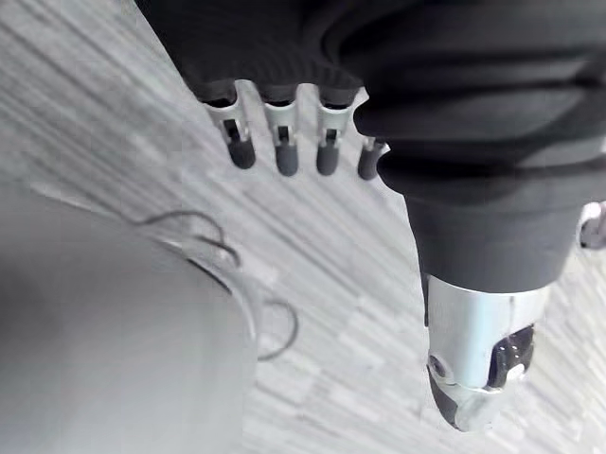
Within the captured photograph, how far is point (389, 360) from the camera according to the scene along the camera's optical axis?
2.475 feet

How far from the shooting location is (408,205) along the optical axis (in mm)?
75

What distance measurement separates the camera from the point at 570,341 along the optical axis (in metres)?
1.158

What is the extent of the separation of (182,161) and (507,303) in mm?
558

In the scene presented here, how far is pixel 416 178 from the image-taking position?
65 mm

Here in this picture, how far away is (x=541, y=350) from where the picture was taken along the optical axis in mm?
1056

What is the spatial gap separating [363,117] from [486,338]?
0.079 metres

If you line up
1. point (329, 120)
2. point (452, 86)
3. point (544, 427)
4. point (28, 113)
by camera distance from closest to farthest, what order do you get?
point (452, 86) → point (329, 120) → point (28, 113) → point (544, 427)

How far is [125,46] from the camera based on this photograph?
0.486 meters

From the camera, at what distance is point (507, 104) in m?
0.052

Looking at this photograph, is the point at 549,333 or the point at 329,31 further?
the point at 549,333

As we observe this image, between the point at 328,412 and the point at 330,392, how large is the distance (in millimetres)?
47

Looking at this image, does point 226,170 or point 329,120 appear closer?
point 329,120

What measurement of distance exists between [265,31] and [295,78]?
2.3cm

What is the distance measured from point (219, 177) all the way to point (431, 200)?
0.546 metres

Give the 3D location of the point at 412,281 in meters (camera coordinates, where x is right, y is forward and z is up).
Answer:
(0.276, 0.785, -0.126)

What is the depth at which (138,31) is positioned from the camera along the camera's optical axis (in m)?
0.493

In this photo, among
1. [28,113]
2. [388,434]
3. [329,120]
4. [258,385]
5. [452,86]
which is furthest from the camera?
[388,434]

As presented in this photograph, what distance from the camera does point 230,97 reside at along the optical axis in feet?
0.416

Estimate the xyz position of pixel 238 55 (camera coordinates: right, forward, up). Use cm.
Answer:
(-2.0, 7.7, 4.9)

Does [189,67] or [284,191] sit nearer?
[189,67]

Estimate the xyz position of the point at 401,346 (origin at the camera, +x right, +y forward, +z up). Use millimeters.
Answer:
(240, 770, -300)

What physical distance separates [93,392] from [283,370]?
0.529 metres
